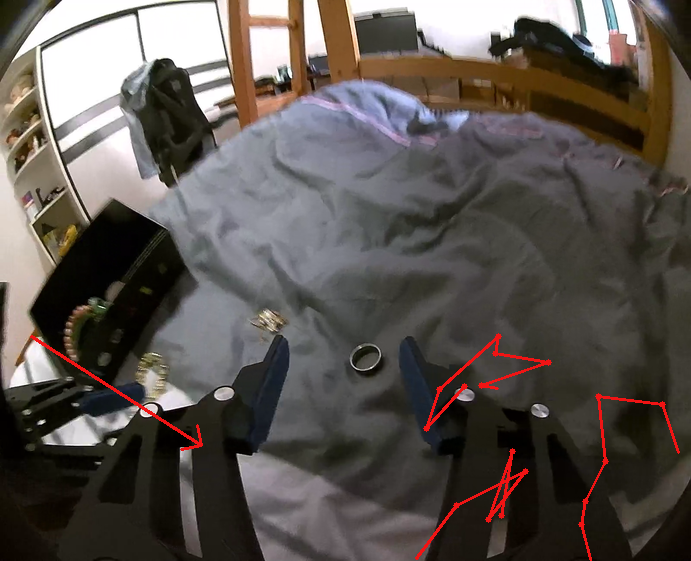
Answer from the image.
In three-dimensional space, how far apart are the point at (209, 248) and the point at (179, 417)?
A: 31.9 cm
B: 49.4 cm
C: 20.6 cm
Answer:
C
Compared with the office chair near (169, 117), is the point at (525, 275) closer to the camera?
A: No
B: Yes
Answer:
B
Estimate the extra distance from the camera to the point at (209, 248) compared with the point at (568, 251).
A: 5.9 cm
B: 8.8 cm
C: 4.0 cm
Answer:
B
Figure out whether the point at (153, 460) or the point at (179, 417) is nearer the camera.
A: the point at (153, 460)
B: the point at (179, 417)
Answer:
A
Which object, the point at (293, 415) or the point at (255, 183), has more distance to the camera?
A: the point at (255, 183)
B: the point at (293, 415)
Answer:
A
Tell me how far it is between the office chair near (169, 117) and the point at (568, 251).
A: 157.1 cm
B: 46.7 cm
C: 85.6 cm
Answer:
A
